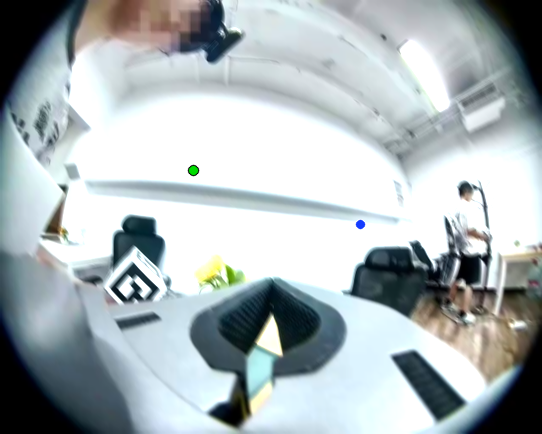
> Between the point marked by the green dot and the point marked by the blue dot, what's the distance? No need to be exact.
~7 ft
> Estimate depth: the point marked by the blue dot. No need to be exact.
~5 ft
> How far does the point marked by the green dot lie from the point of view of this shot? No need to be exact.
~3 ft
